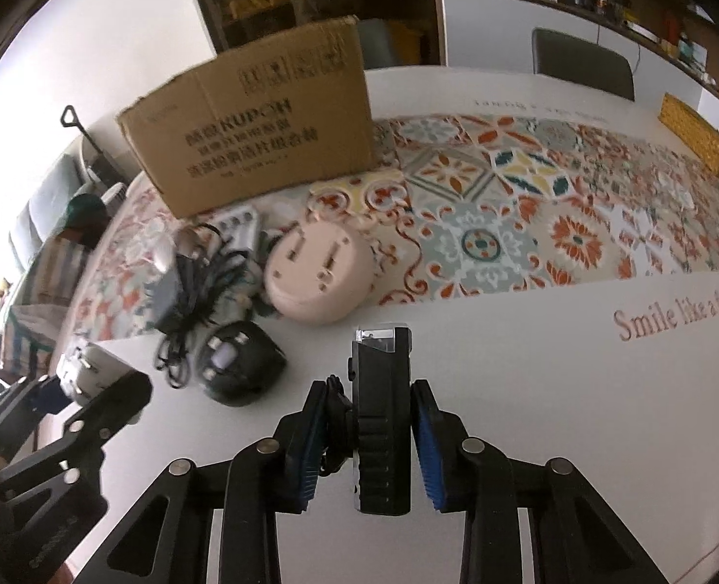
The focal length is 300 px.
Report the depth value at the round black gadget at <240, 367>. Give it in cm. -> It's 15.6 cm away.
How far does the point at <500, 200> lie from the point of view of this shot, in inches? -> It's roughly 9.2 in from the lens.
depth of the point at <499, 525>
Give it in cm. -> Around 4.1 cm.
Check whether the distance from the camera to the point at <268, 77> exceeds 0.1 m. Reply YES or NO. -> YES
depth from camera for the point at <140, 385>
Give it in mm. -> About 108 mm from the camera.
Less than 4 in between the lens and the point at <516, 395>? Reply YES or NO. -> NO
